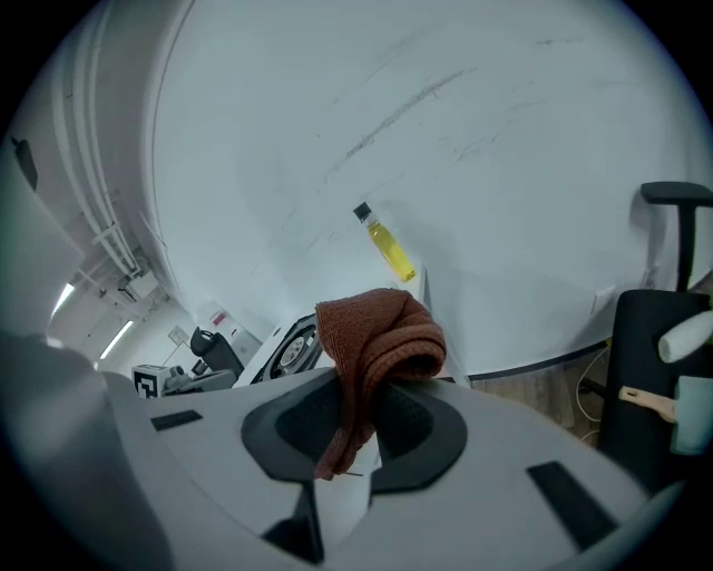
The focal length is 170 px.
Query: What's the as-the-crow-flies distance from the spot at pixel <438, 287> to the spot at pixel <404, 162>?
[A] 0.333 m
[B] 0.159 m
Result: A
Query: Which is farther out, the spot at pixel <384, 189> or the spot at pixel <404, 162>?
[A] the spot at pixel <404, 162>
[B] the spot at pixel <384, 189>
Result: B
Query: Is the spot at pixel <322, 243> nearer to the camera than the spot at pixel <221, 286>, or the other way round?
[A] the spot at pixel <221, 286>
[B] the spot at pixel <322, 243>
Result: B
Query: how far is the spot at pixel <322, 243> from the spot at pixel <233, 162> in real life
[A] 0.425 m
[B] 0.235 m
Result: A
